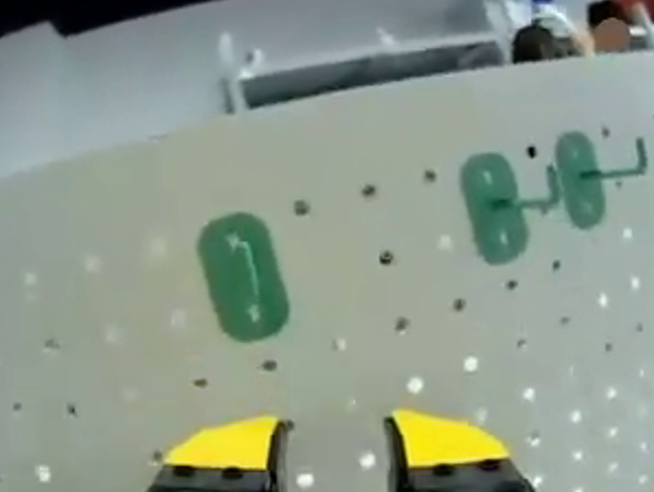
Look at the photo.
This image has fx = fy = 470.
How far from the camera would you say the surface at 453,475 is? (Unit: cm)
Depth: 7.7 centimeters.
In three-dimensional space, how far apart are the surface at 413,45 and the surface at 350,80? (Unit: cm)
That's roughly 42.9 centimeters.
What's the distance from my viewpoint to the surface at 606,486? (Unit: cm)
Estimated at 20.2 centimeters.
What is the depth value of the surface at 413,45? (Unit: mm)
It's about 2333 millimeters away.
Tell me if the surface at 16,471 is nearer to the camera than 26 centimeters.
yes
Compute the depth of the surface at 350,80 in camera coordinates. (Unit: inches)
Around 100.7 inches.
